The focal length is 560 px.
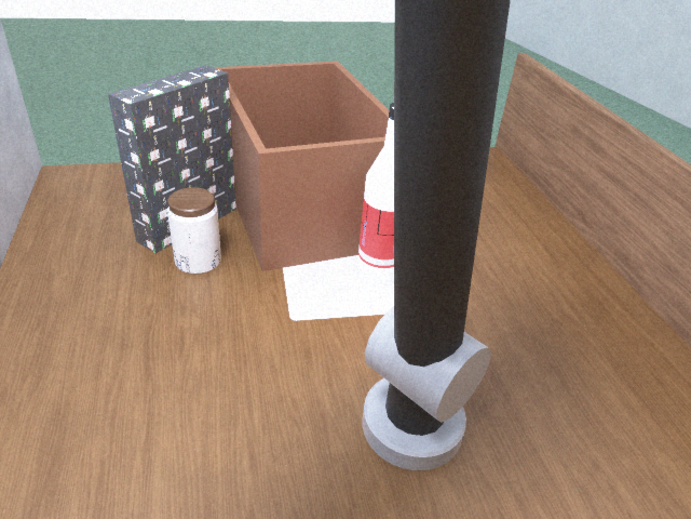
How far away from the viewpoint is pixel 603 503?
25.81 inches

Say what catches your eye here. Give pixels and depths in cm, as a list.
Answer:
- box (174, 146): 91.1 cm
- jar (194, 229): 87.9 cm

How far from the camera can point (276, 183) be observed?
863 millimetres

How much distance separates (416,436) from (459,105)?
0.43m

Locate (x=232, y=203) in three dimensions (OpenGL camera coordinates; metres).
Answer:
(-0.219, 0.108, -1.087)

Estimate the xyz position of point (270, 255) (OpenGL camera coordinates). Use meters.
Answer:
(-0.126, 0.006, -0.941)

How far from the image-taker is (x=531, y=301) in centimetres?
94.1

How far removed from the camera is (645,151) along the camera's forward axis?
937 mm

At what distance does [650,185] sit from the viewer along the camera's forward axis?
3.055 feet

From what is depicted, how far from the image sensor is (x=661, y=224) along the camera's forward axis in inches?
36.04

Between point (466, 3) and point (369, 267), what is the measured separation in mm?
614

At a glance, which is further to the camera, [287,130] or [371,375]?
[287,130]

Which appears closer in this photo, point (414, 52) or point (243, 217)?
point (414, 52)

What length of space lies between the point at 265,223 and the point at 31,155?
0.58 meters

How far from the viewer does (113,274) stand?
0.92 meters

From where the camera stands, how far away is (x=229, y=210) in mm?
1087

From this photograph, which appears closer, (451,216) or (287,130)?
(451,216)

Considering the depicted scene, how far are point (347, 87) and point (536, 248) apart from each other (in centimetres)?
48.6
